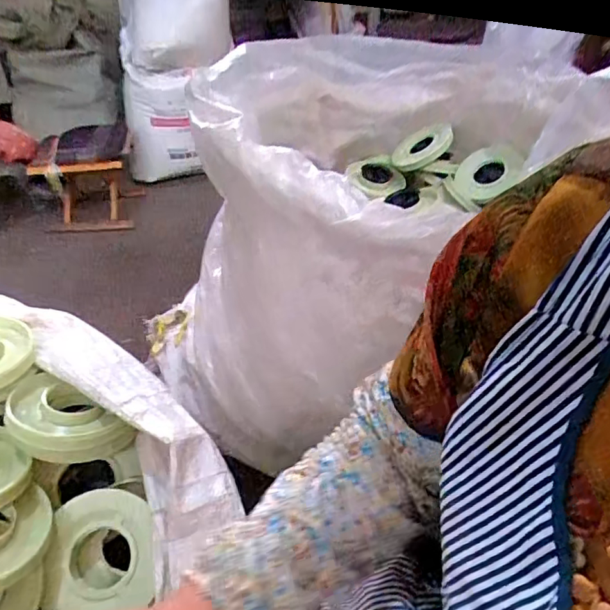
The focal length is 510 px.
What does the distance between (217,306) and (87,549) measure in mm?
479

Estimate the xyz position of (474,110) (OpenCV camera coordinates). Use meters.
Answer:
(0.333, -0.381, 1.007)

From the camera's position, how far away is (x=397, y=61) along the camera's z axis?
0.923 metres

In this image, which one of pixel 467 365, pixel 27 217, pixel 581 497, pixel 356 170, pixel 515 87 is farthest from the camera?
pixel 27 217

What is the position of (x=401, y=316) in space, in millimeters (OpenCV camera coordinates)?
(104, 12, 554)

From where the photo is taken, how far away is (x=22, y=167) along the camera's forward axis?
210.4 centimetres

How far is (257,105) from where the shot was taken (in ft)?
3.157

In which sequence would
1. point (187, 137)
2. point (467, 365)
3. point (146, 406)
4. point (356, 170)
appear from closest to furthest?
point (467, 365) → point (146, 406) → point (356, 170) → point (187, 137)

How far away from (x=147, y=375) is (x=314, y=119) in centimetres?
59.6

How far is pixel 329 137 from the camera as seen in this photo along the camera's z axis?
1031 mm

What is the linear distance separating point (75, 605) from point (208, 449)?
0.196m

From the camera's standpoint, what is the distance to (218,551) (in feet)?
1.079

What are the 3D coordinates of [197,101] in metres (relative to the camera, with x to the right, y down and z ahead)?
(-0.158, -0.300, 0.756)

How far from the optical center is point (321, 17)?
7.170ft

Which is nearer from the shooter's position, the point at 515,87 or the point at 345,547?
the point at 345,547

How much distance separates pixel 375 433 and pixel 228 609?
16.1 cm

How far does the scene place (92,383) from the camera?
56.4 centimetres

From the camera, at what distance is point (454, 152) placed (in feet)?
3.385

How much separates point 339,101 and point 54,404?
71.8cm

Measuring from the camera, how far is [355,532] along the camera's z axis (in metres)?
0.369

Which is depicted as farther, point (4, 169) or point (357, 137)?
point (4, 169)

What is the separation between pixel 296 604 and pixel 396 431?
5.26 inches

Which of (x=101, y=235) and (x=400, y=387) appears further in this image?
(x=101, y=235)
